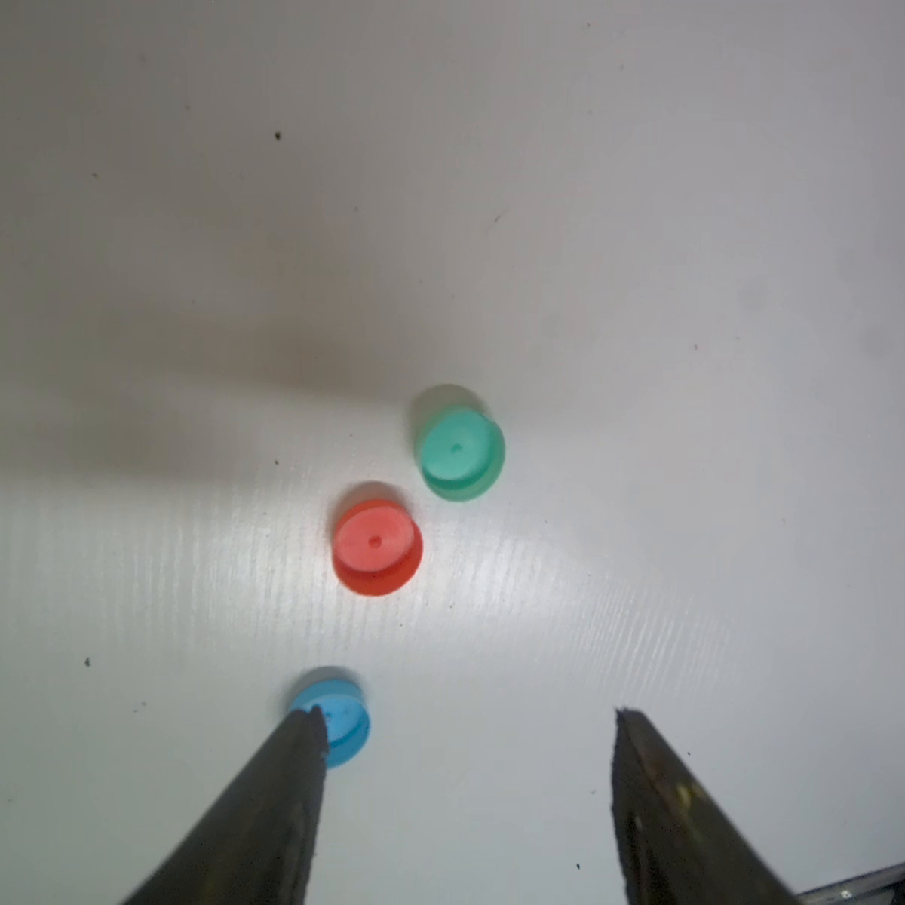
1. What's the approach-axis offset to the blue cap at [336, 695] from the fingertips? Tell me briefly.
Approximately 4.5 cm.
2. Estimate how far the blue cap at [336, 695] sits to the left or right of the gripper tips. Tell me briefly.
Best guess: 4.0 cm left.
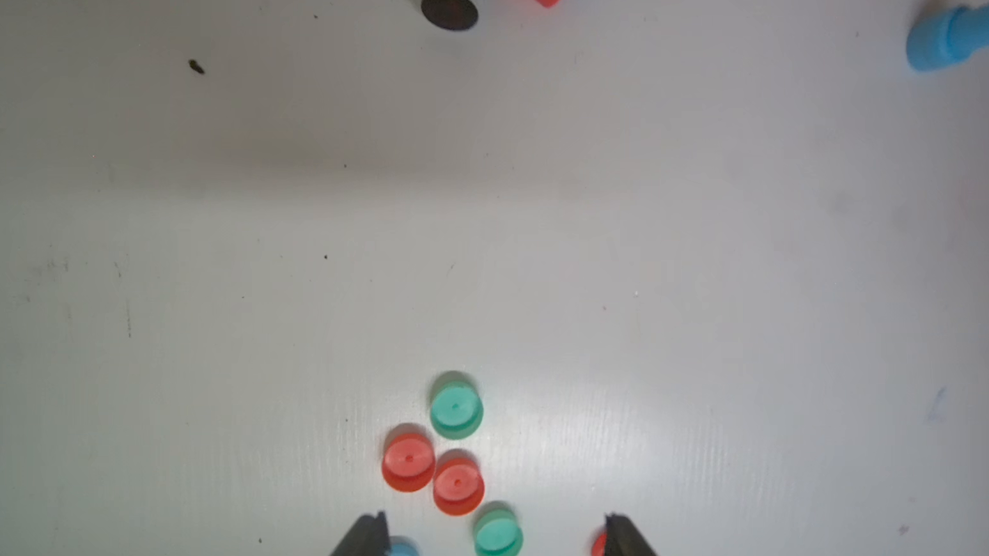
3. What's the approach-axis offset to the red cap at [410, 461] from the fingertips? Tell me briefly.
Approximately 9.4 cm.
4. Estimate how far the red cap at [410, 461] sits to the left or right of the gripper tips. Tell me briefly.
Best guess: 4.3 cm left.
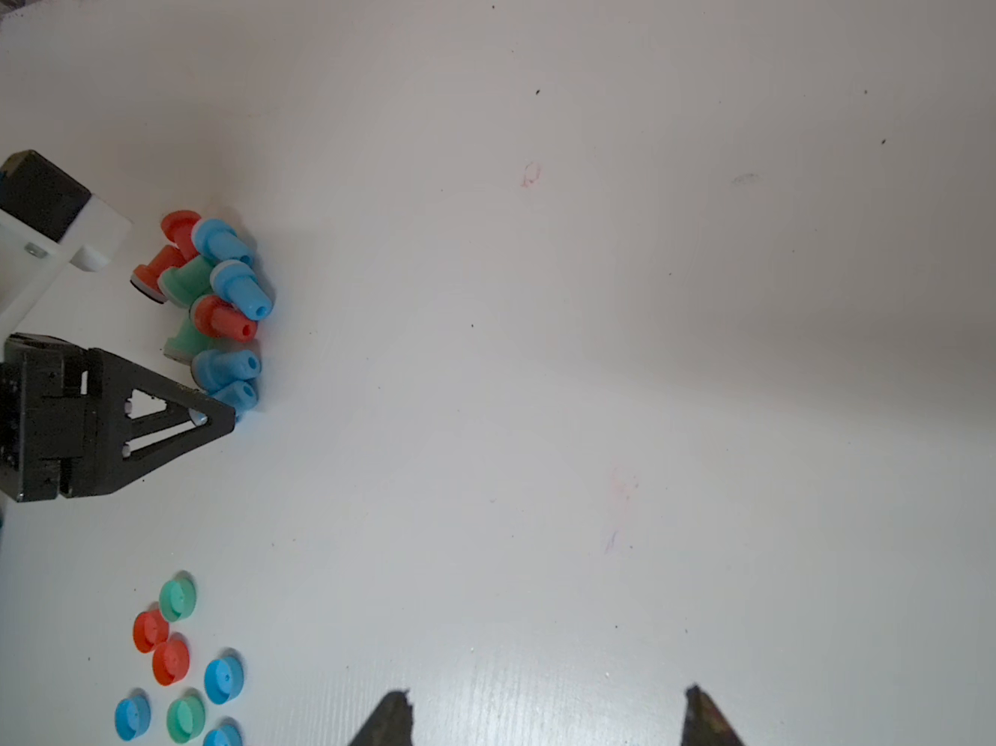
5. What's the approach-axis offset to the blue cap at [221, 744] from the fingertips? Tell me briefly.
Approximately 14.2 cm.
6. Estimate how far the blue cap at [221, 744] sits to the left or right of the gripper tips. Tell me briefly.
Best guess: 20.8 cm left.
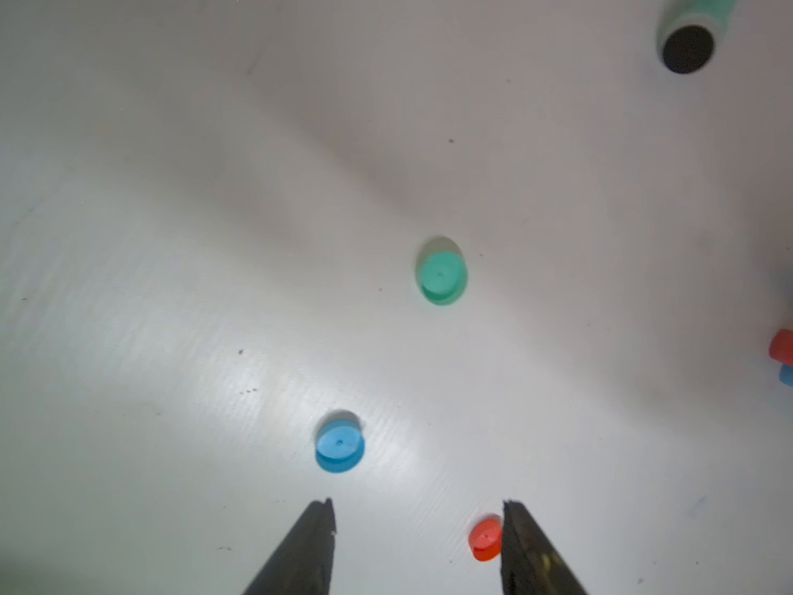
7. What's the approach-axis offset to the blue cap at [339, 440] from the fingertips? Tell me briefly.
Approximately 8.1 cm.
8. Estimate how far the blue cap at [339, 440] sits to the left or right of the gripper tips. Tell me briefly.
Best guess: 4.1 cm left.
